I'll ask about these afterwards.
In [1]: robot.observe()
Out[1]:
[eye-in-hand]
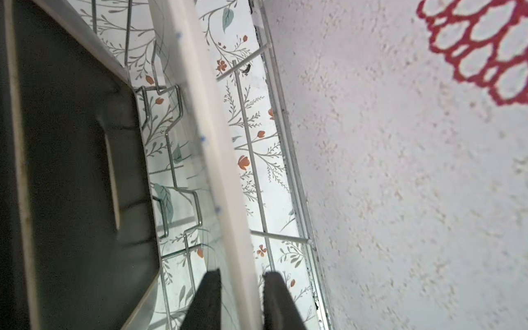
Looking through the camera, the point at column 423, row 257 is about 12 inches away.
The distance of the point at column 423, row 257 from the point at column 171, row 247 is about 10 inches.
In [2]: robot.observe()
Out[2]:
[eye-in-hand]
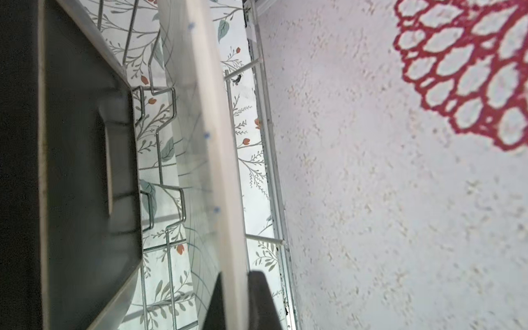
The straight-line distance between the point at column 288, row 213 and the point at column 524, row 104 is 12 inches.
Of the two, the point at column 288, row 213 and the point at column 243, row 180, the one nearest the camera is the point at column 243, row 180.
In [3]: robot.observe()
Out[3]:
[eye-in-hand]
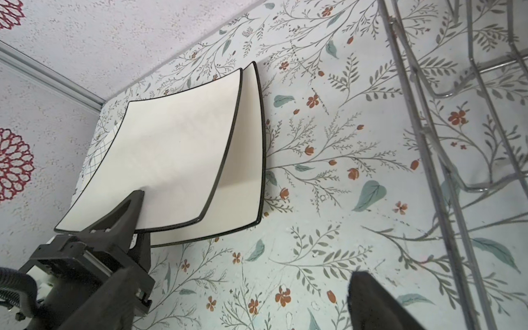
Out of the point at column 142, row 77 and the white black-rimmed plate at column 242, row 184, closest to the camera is the white black-rimmed plate at column 242, row 184.
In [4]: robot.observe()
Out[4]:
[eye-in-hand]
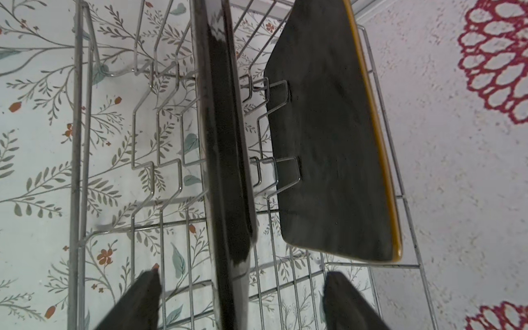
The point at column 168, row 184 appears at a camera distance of 12 inches.
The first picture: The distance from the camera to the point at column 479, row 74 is 9 inches.
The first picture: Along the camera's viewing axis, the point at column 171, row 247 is 11 inches out.
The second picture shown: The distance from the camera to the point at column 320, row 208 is 15 inches.
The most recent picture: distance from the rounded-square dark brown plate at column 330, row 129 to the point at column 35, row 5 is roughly 12 inches
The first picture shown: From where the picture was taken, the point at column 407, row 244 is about 12 inches away.
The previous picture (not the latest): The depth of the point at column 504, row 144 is 8 inches.
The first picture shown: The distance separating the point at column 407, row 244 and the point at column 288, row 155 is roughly 6 inches.
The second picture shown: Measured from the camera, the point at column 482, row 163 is 9 inches away.
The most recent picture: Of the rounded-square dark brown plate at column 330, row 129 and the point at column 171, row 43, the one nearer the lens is the rounded-square dark brown plate at column 330, row 129.
